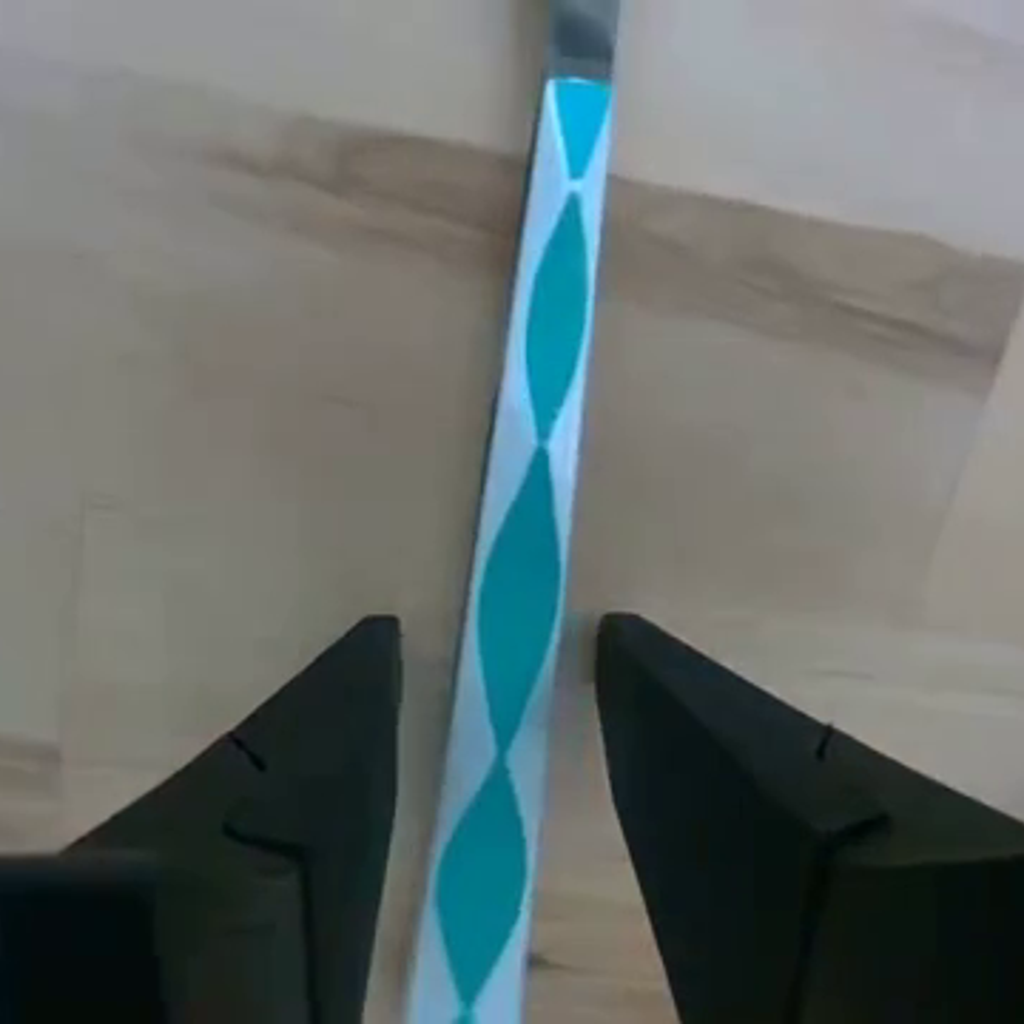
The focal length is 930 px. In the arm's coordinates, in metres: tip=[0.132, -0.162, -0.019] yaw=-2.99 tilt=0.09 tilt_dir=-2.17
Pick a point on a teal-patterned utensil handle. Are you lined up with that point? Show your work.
Teal-patterned utensil handle: at (527, 541)
Where the gripper would land: (523, 668)
Error right in the picture ≈ -0.001 m
Error up in the picture ≈ 0.019 m
Picture right, in the arm's axes = (cos(yaw), sin(yaw)) = (cos(-2.99), sin(-2.99)) = (-0.989, -0.151)
Picture up, in the arm's axes = (-sin(yaw), cos(yaw)) = (0.151, -0.989)
Move = error right × picture right + error up × picture up = -0.001 × (-0.989, -0.151) + 0.019 × (0.151, -0.989) = (0.004, -0.019) m
Target = tip + move = (0.132, -0.162) + (0.004, -0.019) = (0.136, -0.181) m
Distance to move = √(0.004² + (-0.019)²) = 0.019 m
Lined up (within 0.02 m)? 0.019 < 0.02, so yes
